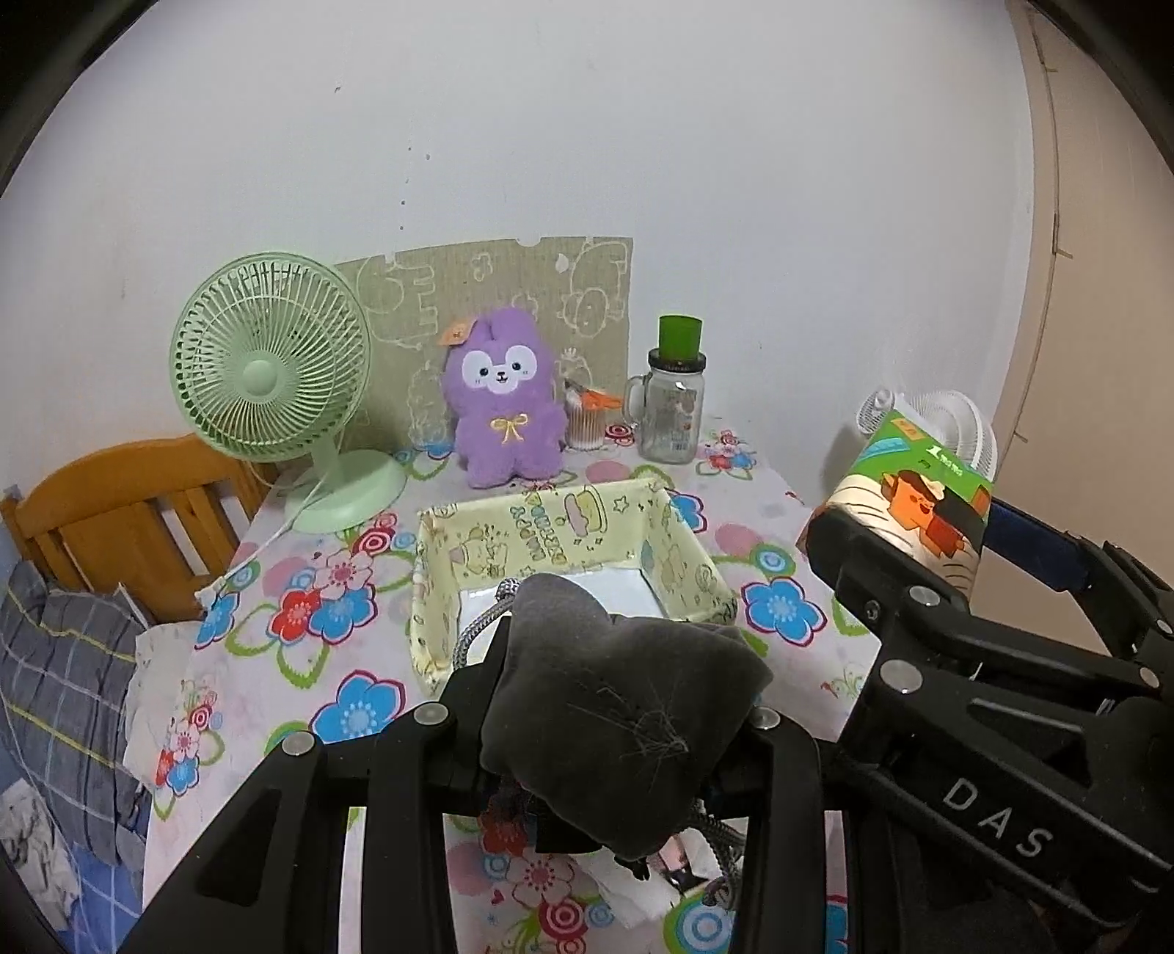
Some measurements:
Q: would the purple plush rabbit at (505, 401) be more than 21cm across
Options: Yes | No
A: No
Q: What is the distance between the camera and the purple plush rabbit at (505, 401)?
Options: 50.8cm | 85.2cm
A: 50.8cm
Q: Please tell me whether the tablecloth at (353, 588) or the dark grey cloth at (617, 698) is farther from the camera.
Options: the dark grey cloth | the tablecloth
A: the tablecloth
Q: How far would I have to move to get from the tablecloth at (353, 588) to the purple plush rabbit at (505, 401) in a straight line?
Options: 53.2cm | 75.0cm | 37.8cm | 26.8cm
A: 26.8cm
